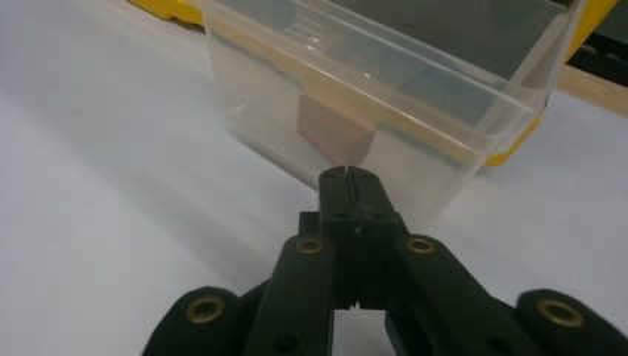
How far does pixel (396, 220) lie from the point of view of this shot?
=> ~3.1 inches
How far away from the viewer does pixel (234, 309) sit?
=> ~2.2 inches
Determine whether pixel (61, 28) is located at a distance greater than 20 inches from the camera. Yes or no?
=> no
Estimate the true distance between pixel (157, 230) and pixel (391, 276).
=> ~4.6 inches
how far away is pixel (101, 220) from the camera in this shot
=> ~5.9 inches
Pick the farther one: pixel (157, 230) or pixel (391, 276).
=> pixel (157, 230)
